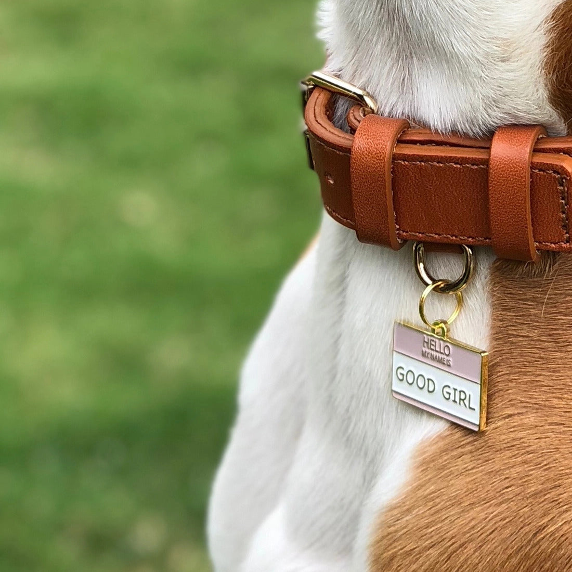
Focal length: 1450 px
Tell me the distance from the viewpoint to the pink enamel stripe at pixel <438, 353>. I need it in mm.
approximately 458 mm
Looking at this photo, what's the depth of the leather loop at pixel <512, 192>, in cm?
approximately 42.8 cm
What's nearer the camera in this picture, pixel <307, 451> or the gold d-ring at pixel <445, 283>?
the gold d-ring at pixel <445, 283>
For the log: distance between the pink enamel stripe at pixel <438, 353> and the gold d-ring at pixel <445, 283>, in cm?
approximately 2.2 cm
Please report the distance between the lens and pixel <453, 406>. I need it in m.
approximately 0.460 m
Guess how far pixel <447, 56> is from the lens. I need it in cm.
approximately 44.3 cm
